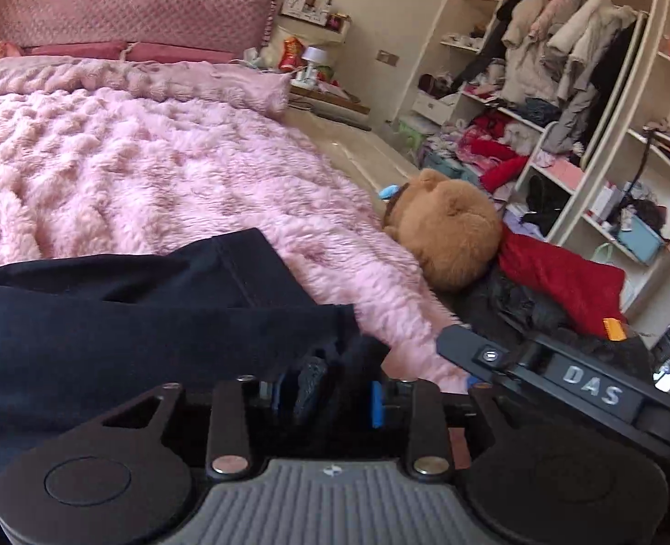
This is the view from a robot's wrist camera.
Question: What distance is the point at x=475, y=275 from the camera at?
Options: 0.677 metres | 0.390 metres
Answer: 0.390 metres

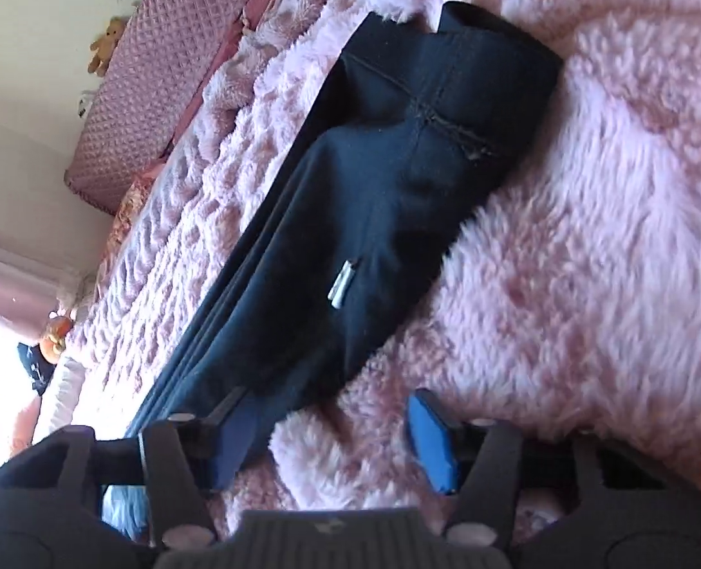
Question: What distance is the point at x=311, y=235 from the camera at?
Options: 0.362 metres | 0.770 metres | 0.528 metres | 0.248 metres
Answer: 0.248 metres

